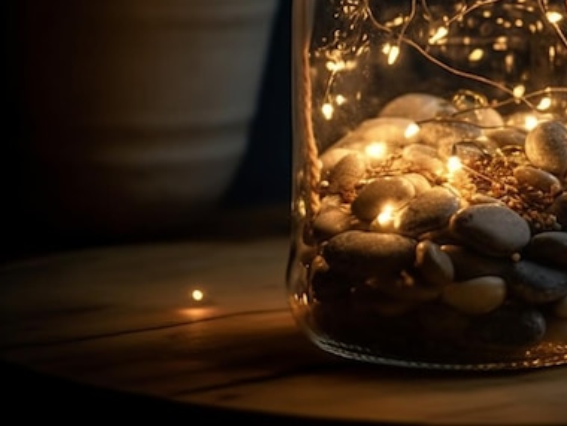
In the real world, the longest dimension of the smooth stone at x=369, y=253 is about 3 centimeters.
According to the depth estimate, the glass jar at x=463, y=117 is 95 centimeters from the camera.
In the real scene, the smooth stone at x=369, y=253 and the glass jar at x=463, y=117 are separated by 12 centimeters, point to point.
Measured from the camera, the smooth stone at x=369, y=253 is 85 centimeters away.
